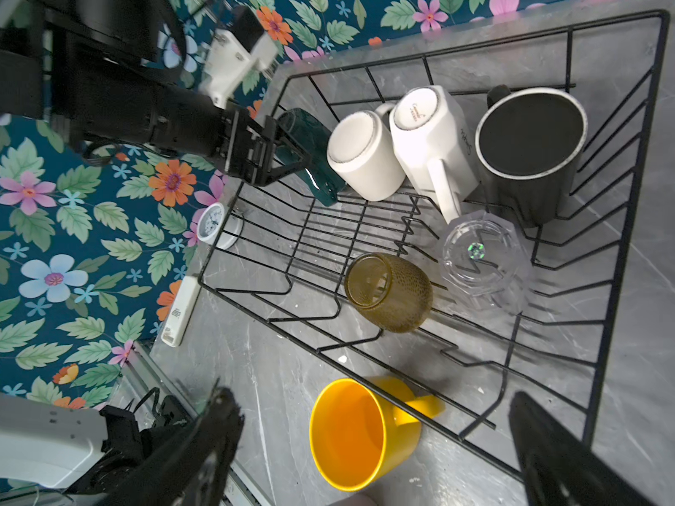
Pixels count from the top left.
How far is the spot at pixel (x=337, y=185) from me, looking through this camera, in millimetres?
Its depth is about 430 mm.
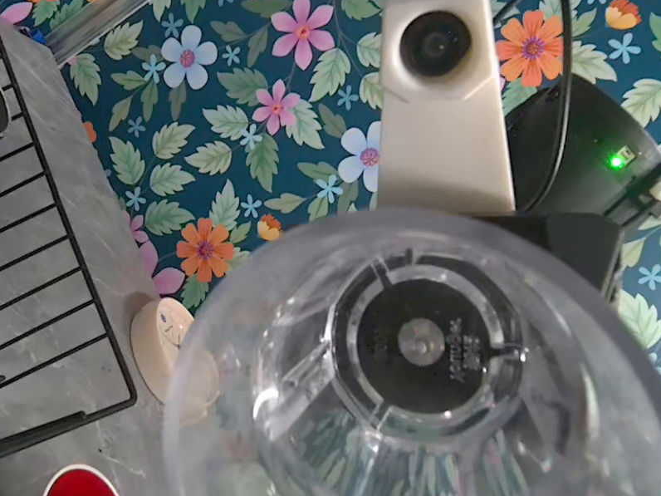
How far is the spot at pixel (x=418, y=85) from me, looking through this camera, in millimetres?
Its depth is about 196 mm.
